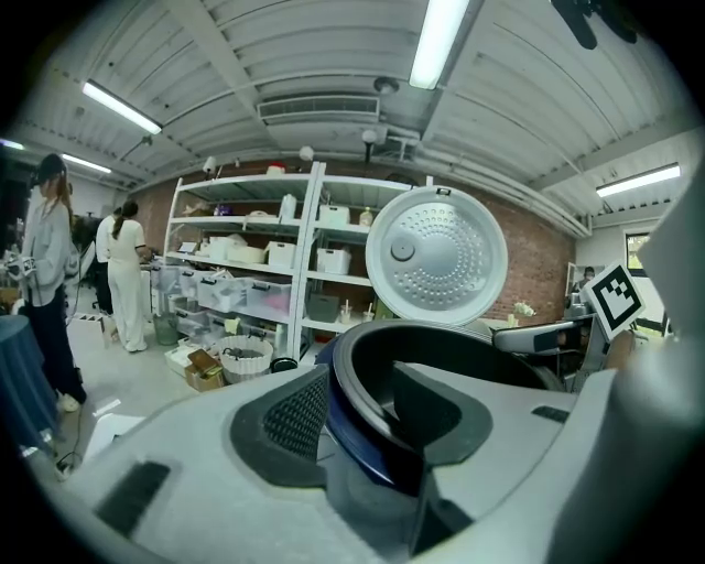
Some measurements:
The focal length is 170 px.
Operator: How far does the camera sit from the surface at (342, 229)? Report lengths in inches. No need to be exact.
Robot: 52 inches
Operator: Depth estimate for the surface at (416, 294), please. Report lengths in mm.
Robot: 294 millimetres
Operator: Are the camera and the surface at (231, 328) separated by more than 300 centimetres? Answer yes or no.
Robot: No
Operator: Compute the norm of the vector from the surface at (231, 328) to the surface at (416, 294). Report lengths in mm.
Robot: 1635 millimetres
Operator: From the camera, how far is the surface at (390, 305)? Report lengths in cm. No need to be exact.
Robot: 29 centimetres
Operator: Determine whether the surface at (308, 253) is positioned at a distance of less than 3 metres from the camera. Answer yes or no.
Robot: Yes
